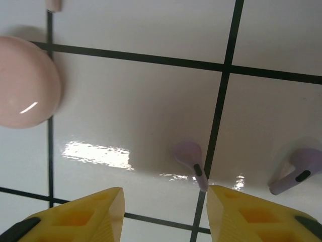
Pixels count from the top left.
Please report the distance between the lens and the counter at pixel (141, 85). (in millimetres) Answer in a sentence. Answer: The counter at pixel (141, 85) appears at a camera distance of 111 millimeters.
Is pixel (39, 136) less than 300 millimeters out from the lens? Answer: yes
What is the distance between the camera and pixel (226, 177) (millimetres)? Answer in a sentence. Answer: In this image, the depth of pixel (226, 177) is roughly 117 millimeters.
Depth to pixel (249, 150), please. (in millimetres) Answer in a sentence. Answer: Pixel (249, 150) appears at a camera distance of 112 millimeters.
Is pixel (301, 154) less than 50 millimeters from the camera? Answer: no
